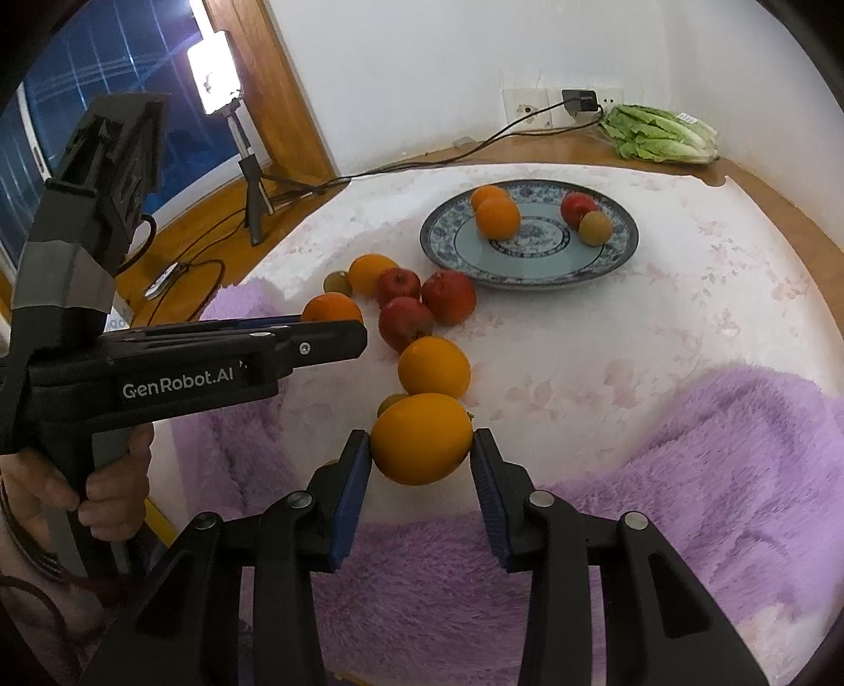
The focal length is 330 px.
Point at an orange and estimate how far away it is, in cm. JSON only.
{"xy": [432, 365], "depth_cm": 15.3}
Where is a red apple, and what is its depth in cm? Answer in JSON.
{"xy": [449, 296], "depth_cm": 18.3}
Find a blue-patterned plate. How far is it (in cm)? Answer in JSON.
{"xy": [546, 256], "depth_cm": 22.0}
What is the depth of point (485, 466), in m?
0.095
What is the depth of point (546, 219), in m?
0.252
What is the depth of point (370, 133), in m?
0.473
